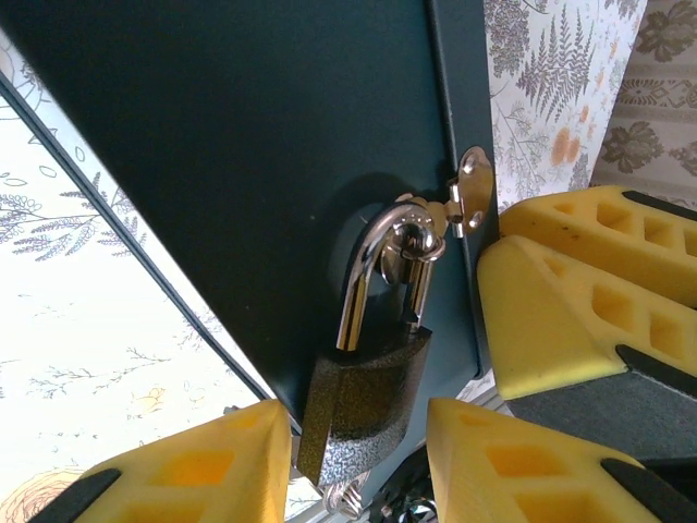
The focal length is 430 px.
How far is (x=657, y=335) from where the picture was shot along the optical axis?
9.6cm

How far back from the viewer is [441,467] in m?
0.081

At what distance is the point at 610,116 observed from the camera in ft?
1.743

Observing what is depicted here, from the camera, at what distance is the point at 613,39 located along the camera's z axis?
0.462 meters

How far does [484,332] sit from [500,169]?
0.285m

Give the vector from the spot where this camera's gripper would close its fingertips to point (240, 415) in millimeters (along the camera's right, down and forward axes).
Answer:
(-23, -5, -12)

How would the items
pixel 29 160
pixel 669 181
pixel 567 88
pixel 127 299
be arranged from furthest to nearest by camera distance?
pixel 669 181 → pixel 567 88 → pixel 127 299 → pixel 29 160

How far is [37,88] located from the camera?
0.139 meters

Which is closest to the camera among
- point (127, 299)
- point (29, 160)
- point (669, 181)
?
point (29, 160)

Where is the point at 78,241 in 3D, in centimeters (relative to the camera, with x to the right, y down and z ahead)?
(-10.5, -0.8, 16.2)

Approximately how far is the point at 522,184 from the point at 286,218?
0.394 metres

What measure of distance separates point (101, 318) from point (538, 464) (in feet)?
0.572

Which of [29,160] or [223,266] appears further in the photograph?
[29,160]

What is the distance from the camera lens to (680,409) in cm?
8.7

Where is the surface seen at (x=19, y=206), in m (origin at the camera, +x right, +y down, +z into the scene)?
(-0.116, -0.019, 0.146)

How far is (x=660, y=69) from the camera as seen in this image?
53.8 cm

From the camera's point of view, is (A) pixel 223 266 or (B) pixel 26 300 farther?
(B) pixel 26 300

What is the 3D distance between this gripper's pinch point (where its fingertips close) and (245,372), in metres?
0.166

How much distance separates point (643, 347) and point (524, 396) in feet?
0.097

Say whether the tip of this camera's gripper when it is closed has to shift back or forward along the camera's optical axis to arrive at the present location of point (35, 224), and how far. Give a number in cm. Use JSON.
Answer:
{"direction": "forward", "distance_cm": 5.7}

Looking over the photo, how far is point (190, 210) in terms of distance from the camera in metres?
0.063

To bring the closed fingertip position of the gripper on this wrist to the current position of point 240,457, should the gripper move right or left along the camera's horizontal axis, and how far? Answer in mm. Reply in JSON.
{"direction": "left", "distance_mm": 20}

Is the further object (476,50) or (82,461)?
(82,461)

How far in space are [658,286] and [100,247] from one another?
0.191 meters

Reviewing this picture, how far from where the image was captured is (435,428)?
3.35 inches

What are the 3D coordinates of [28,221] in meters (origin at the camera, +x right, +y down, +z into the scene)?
(-0.115, -0.014, 0.149)

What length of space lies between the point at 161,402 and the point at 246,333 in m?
0.162
